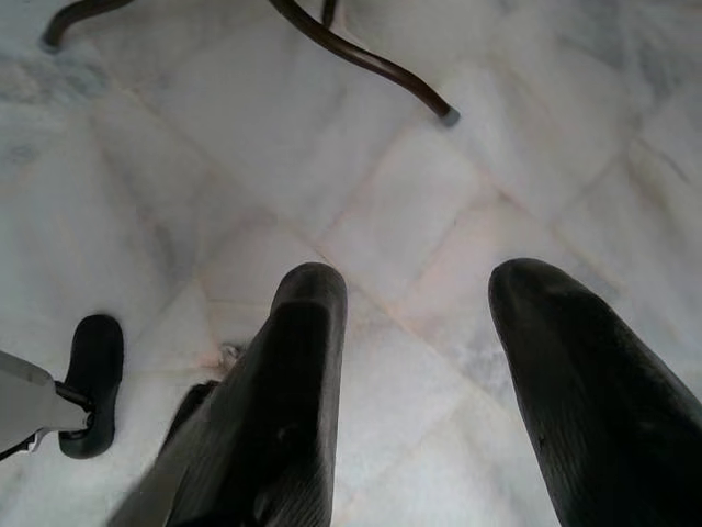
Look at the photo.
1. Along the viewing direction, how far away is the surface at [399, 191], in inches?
approx. 25.8 in
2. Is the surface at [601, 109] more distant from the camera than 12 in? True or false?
true
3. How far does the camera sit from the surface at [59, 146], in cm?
approx. 64.1 cm
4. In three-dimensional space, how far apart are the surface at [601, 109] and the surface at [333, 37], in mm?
approx. 435 mm
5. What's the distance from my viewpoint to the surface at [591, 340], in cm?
approx. 6.7 cm
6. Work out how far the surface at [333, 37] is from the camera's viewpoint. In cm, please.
approx. 55.0 cm
